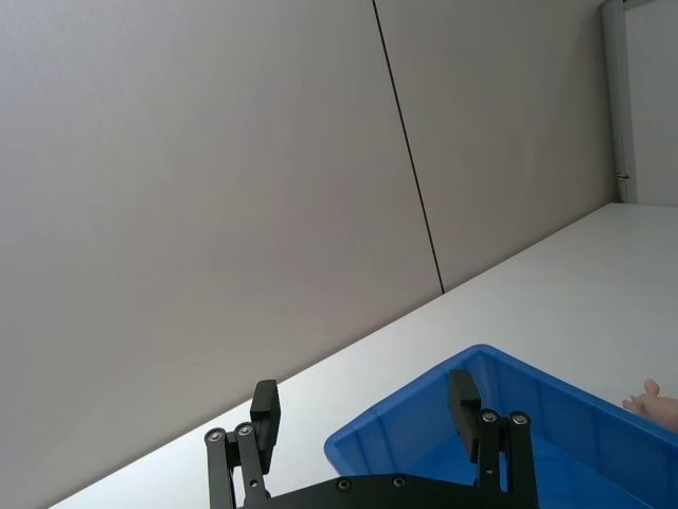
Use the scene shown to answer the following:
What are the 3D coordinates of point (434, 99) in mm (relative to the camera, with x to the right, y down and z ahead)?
(134, -211, 591)

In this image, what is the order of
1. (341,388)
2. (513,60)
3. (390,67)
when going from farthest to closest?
(513,60)
(390,67)
(341,388)

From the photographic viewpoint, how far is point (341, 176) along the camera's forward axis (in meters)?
0.54

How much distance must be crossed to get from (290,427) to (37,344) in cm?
27.0

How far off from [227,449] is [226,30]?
1.468 ft

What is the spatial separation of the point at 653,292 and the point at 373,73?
1.459 feet

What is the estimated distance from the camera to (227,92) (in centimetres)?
46.8

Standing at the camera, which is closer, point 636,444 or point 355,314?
point 636,444

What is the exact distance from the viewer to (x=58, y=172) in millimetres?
406

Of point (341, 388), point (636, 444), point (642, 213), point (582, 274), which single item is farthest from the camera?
point (642, 213)

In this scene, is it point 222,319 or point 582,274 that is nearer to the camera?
point 222,319

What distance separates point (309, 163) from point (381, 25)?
0.674 ft

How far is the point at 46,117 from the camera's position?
0.40 m

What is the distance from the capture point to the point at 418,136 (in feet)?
1.93

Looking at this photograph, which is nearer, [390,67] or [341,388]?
[341,388]

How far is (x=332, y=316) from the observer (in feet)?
1.87

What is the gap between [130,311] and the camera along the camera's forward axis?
0.45 metres

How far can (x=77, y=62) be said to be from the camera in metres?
0.40

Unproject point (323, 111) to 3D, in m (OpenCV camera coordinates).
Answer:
(-0.021, -0.170, 0.522)

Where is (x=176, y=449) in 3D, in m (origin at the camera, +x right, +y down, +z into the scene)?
(-0.186, 0.227, 0.469)

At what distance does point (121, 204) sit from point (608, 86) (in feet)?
2.61

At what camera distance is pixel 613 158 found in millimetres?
769

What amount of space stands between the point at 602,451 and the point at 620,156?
619mm
